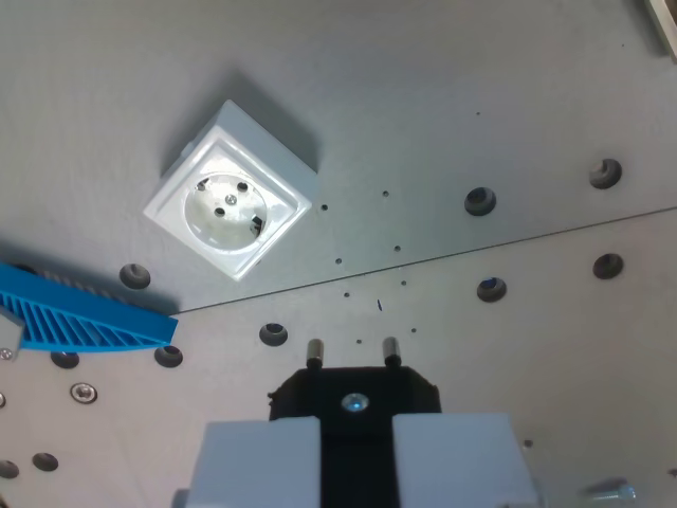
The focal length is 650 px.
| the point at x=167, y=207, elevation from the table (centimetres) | 5 |
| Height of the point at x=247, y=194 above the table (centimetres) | 3 |
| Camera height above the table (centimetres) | 34 |
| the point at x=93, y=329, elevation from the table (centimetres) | 3 |
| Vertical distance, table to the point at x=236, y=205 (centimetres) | 3 |
